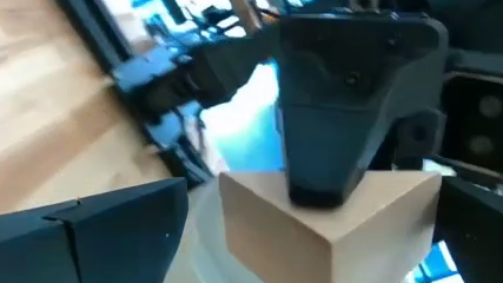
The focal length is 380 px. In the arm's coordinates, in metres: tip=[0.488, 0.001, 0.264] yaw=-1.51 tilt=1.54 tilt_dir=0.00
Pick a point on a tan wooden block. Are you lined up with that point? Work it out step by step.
Tan wooden block: pixel (331, 256)
Going straight down, the gripper lands at: (311, 195)
Gap right in the picture ≈ -0.003 m
Gap up in the picture ≈ -0.028 m
Picture right, in the arm's axes = (cos(yaw), sin(yaw)) = (cos(-1.51), sin(-1.51)) = (0.061, -0.998)
Picture up, in the arm's axes = (-sin(yaw), cos(yaw)) = (0.998, 0.061)
Move = gap right × picture right + gap up × picture up = -0.003 × (0.061, -0.998) + (-0.028) × (0.998, 0.061) = (-0.028, 0.001) m
Target = tip + move = (0.488, 0.001) + (-0.028, 0.001) = (0.460, 0.002) m
Distance to move = √((-0.028)² + 0.001²) = 0.028 m
Lined up (within 0.02 m)? 0.028 ≥ 0.02, so no
